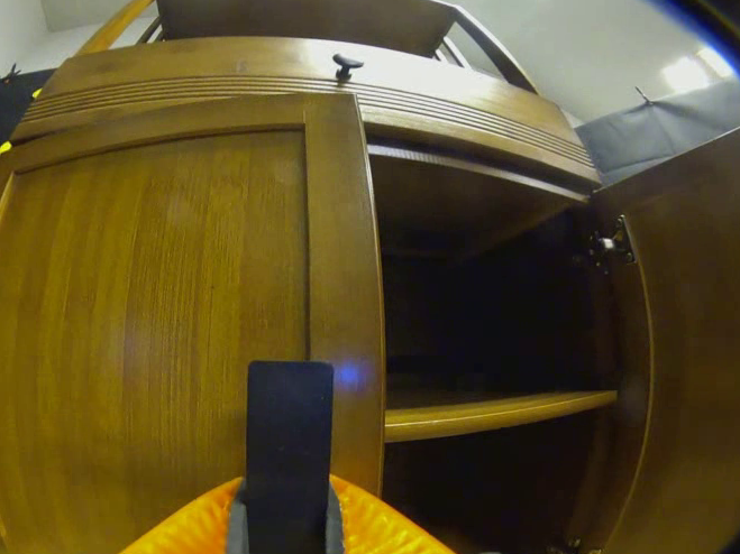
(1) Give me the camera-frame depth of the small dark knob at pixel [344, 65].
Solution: 262 mm
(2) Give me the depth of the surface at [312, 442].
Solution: 107 mm
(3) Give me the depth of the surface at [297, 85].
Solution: 253 mm
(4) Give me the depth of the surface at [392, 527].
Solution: 90 mm
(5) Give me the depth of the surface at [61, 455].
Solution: 114 mm
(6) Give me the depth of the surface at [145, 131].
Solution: 170 mm
